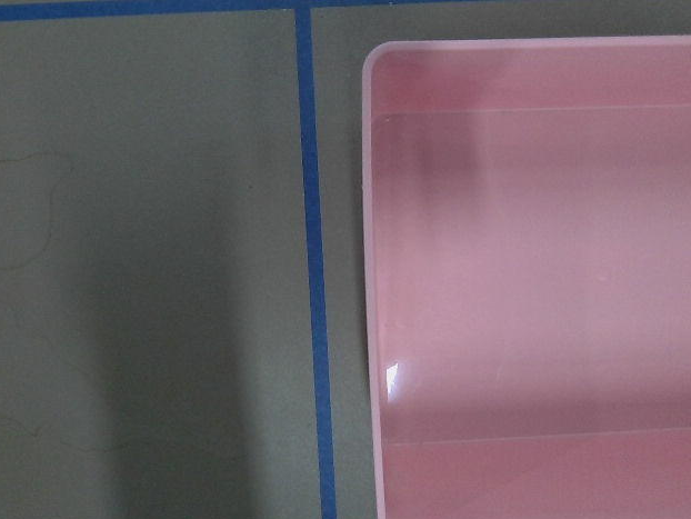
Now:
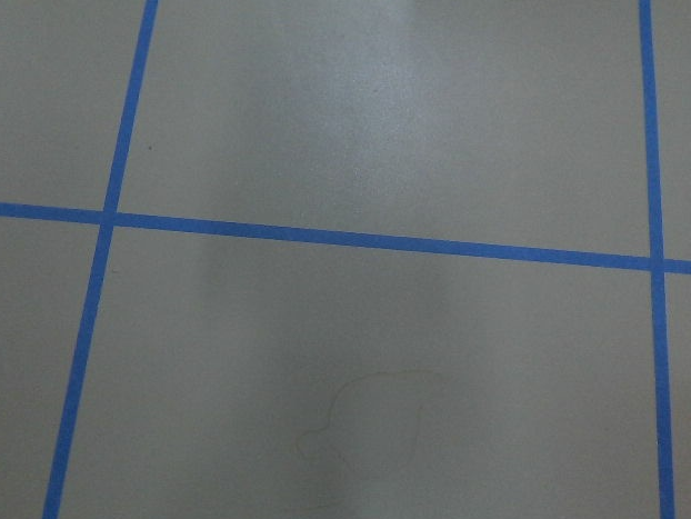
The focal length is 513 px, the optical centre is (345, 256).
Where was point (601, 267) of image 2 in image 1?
[236, 10]
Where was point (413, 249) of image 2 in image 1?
[21, 18]
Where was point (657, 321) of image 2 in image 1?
[301, 65]
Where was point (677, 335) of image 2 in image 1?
[323, 77]
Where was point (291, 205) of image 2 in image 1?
out of view
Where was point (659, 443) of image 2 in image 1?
[306, 194]
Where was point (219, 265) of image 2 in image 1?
out of view
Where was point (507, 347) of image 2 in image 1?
[137, 115]
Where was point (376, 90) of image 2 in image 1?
out of view
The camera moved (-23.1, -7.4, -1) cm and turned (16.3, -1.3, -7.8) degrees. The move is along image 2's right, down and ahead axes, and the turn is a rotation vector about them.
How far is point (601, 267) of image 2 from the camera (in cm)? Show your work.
Same point in image 1: (236, 10)
Lens distortion: small
Corrected for the turn = (236, 10) rotated by (-16.3, 1.3, 7.8) degrees = (279, 162)
Disparity in x = 279 − 601 = -322 px
Pixels from centre = 279 − 345 = -66 px
Depth = (focal length × move right − pixels from centre × move ahead) ÷ disparity = (513 × (-23.1) − (-66) × (-1)) ÷ (-322) = (-11850.3 − 66) ÷ (-322) = -11916.3 ÷ (-322) = 37.0 cm
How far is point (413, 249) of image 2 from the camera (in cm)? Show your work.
Same point in image 1: (21, 18)
Lens distortion: small
Corrected for the turn = (21, 18) rotated by (-16.3, 1.3, 7.8) degrees = (88, 145)
Disparity in x = 88 − 413 = -325 px
Pixels from centre = 88 − 345 = -257 px
Depth = (focal length × move right − pixels from centre × move ahead) ÷ disparity = (513 × (-23.1) − (-257) × (-1)) ÷ (-325) = (-11850.3 − 257) ÷ (-325) = -12107.3 ÷ (-325) = 37.3 cm
